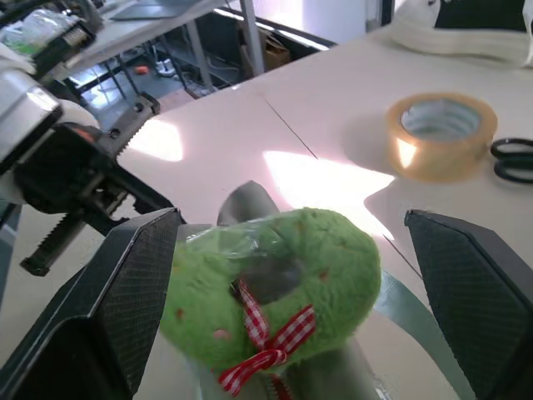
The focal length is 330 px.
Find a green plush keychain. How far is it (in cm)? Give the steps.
Pixel: (304, 264)
Edges: (166, 336), (374, 242)
Span in the image = sqrt((374 - 166)^2 + (336 - 242)^2) = 228 px
True span ≈ 8.9 cm
Distance = focal length * true span / span in the image = 330 * 8.9 / 228 = 12.9 cm
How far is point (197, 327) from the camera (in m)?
0.118
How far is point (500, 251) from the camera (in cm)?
6.8
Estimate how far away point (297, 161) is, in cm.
42.2
